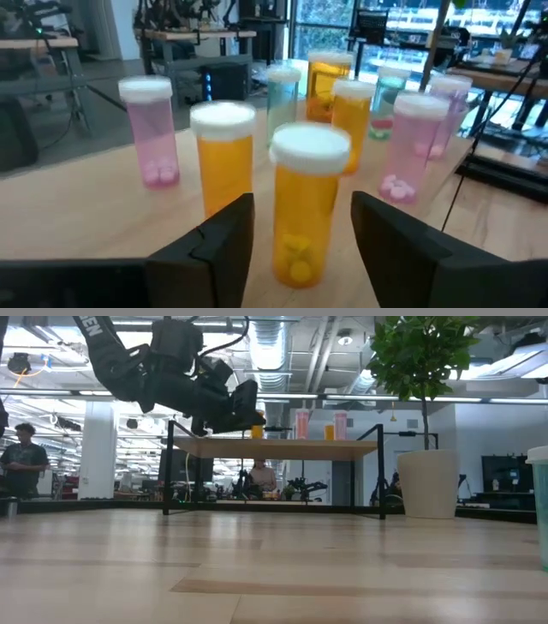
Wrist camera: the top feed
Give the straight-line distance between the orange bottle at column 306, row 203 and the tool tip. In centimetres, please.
1.2

